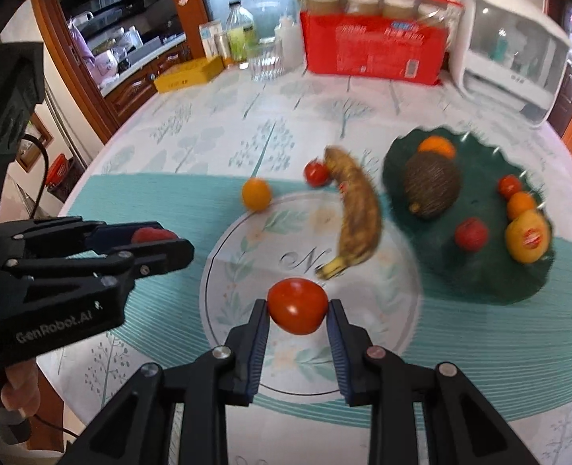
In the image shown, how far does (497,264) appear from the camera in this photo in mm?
174

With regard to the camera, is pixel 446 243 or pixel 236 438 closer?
pixel 236 438

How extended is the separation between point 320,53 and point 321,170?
0.32 m

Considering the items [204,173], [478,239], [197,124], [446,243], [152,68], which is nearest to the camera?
[478,239]

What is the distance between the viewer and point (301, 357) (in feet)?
0.58

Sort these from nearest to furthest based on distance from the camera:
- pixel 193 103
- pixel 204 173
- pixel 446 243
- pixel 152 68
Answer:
pixel 446 243
pixel 204 173
pixel 193 103
pixel 152 68

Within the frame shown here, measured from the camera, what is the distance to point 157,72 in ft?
3.98

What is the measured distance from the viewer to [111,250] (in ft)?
0.32

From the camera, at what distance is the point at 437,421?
0.04 m

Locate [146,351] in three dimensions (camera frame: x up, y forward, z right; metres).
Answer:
(-0.117, 0.193, -0.142)

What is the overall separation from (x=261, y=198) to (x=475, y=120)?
1.351 ft

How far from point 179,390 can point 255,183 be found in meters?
0.21

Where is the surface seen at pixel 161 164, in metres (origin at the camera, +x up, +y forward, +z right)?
(0.109, 0.340, -0.199)

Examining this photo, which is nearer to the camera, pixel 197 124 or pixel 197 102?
pixel 197 124

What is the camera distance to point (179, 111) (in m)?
0.44

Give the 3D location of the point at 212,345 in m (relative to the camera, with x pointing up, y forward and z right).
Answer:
(-0.098, 0.191, -0.066)

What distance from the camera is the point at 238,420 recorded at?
153 millimetres

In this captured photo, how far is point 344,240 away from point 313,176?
85 mm

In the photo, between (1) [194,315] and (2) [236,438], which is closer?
(2) [236,438]

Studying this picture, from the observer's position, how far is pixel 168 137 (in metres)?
0.38

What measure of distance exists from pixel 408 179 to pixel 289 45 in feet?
1.52

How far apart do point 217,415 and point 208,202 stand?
25.4 cm

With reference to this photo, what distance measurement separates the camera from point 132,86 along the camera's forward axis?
106.7 cm
